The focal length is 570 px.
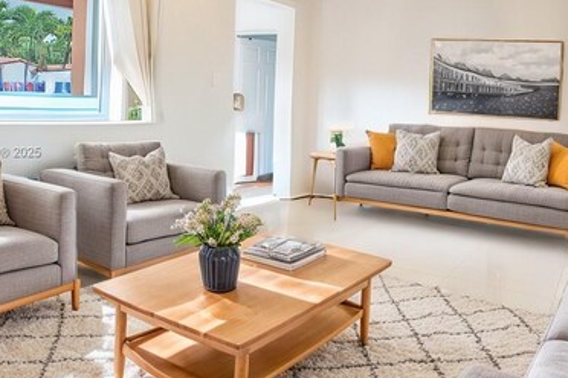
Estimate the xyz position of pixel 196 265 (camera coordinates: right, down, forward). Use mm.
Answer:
(-373, 330, 2538)

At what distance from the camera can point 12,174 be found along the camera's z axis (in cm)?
363

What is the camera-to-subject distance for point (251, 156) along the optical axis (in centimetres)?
778

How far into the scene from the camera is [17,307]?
2849 mm

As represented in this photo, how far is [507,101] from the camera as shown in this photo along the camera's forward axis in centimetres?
533

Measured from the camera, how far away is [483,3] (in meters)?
5.35

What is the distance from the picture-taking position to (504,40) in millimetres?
5278

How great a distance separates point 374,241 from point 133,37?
7.81 ft

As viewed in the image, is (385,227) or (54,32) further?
(385,227)

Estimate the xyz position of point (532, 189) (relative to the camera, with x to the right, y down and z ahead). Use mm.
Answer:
(2007, 7, 4419)

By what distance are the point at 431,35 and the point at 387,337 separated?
12.8 feet

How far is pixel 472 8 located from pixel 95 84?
3594 millimetres

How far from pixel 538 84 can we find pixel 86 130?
3983 mm

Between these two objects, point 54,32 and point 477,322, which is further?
point 54,32

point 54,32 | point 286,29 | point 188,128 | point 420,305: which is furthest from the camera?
point 286,29

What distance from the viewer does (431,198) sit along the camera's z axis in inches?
191

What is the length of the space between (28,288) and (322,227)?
8.75 ft

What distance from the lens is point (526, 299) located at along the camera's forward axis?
3194 mm

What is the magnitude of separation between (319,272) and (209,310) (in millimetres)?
586

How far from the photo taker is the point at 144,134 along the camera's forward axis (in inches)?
174

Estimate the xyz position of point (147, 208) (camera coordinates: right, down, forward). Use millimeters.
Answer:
(-828, 110, 3603)

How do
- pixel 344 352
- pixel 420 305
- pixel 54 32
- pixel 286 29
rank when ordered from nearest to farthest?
1. pixel 344 352
2. pixel 420 305
3. pixel 54 32
4. pixel 286 29

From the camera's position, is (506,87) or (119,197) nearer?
(119,197)
